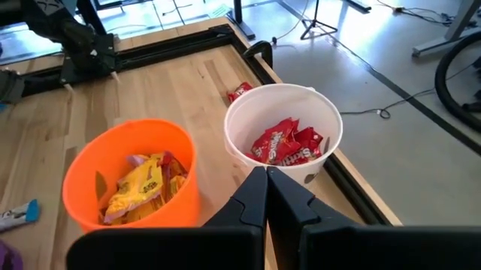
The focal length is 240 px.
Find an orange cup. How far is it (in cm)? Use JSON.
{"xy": [147, 136], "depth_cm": 33.4}
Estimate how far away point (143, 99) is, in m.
0.532
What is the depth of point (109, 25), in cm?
278.0
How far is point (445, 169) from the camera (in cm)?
134.0
